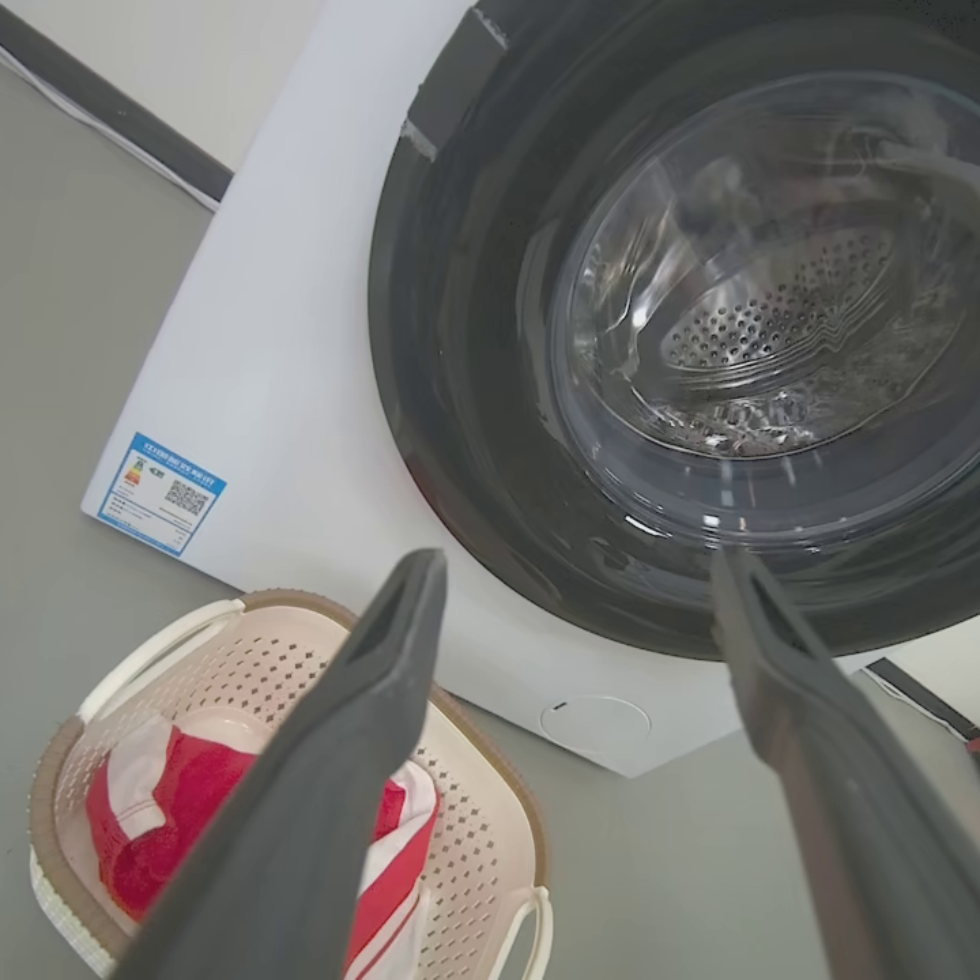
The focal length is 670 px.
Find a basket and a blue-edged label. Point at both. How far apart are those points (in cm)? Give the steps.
Basket: pixel (242, 655), depth ≈ 47.6 cm
Blue-edged label: pixel (164, 492), depth ≈ 50.7 cm
Offset in the image plane ≈ 14.0 cm
Depth offset = 50.7 − 47.6 = 3.1 cm
Total distance = √(offset in the image plane² + depth offset²) = √(14.0² + 3.1²) = 14.3 cm
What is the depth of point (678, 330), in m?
0.44
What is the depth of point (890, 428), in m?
0.47
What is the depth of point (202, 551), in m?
0.54
